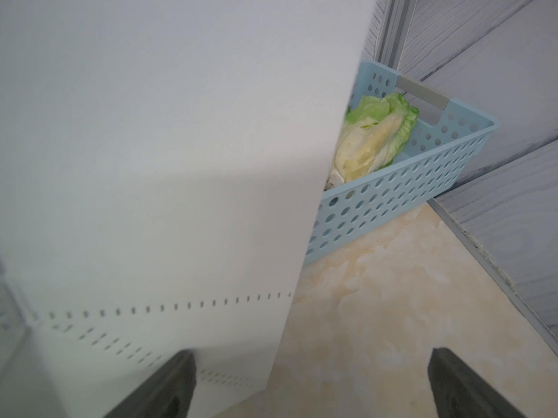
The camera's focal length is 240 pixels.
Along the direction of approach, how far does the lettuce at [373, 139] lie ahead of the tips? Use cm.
About 16.5 cm.
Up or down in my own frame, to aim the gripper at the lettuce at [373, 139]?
Go up.
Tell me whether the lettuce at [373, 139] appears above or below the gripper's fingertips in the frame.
In the frame, the lettuce at [373, 139] is above the gripper's fingertips.
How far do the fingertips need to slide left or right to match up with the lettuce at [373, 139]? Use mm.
Best guess: 57 mm to the right.
